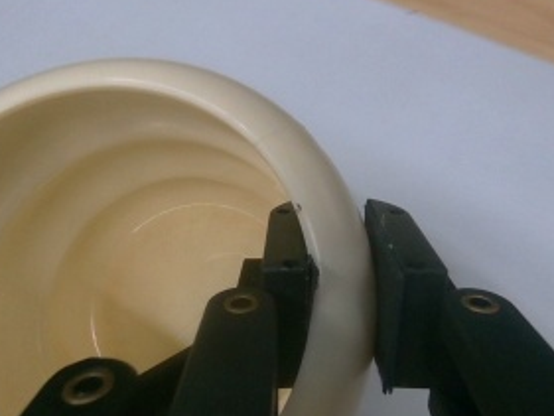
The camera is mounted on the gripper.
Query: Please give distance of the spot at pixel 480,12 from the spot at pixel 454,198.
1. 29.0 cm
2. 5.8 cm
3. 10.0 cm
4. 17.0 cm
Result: 4
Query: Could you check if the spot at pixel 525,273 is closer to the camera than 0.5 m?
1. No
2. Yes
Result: 2
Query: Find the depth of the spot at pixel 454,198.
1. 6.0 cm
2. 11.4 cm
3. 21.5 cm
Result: 3
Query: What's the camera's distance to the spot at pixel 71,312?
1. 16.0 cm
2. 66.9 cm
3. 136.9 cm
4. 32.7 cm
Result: 1
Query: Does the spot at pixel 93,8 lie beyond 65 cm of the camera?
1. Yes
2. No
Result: 2
